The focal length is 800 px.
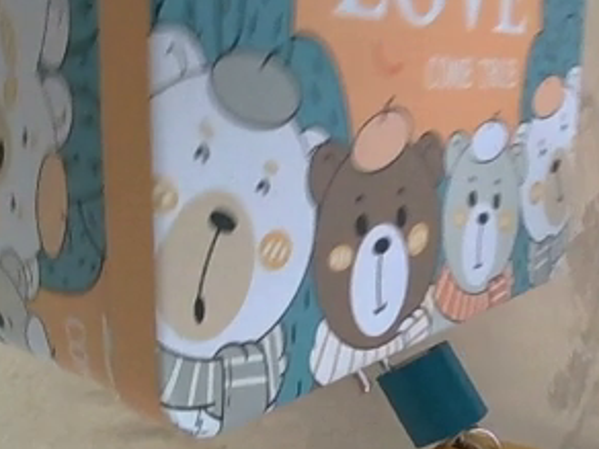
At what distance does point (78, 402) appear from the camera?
21.8 centimetres

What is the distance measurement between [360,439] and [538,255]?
0.12 metres

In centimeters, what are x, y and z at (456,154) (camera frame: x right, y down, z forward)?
(4.1, -1.8, 20.4)

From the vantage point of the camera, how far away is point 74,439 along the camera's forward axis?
0.22 metres

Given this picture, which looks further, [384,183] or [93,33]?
[384,183]

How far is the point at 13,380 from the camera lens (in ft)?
0.67

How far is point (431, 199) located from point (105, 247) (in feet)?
0.28

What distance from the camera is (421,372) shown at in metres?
0.23

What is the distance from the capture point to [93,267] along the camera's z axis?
0.15 metres

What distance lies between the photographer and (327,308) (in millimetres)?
172

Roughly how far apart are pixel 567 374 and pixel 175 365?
1.282 ft

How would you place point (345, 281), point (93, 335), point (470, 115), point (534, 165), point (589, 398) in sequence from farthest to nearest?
point (589, 398) → point (534, 165) → point (470, 115) → point (345, 281) → point (93, 335)

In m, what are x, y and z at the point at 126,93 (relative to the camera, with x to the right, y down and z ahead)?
(-0.029, -0.022, 0.136)

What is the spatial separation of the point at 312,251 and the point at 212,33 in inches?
1.99

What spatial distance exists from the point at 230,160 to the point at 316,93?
0.03 m

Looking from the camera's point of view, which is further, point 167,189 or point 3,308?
point 3,308

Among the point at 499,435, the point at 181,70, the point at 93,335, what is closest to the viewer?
the point at 181,70

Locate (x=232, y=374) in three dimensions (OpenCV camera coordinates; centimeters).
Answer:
(-1.2, 2.8, 15.4)

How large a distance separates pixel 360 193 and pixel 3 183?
0.245 feet

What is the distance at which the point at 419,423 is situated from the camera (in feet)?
0.75

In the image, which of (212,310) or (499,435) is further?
(499,435)

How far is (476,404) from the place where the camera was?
8.96 inches

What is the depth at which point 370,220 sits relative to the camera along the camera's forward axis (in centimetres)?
18.0
